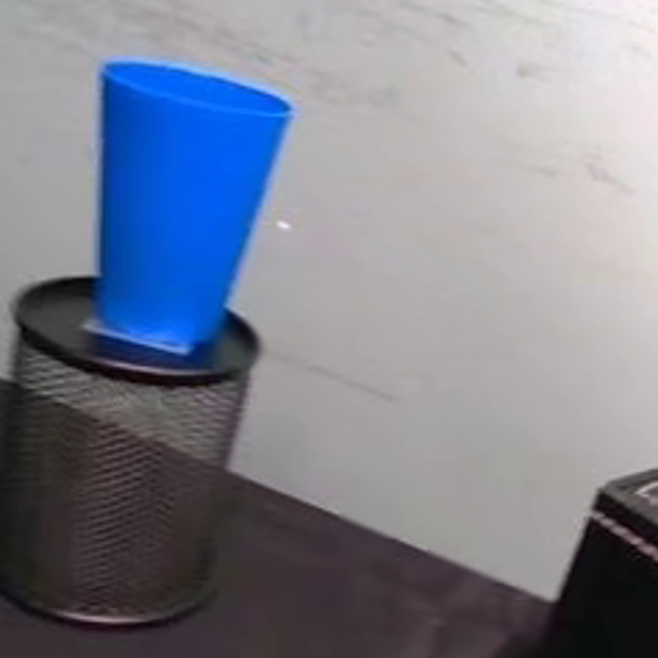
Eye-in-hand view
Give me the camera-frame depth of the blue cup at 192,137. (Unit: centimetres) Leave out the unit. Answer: 33.1
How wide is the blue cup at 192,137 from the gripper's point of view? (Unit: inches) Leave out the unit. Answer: 1.9
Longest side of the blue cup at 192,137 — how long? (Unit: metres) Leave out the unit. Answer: 0.096
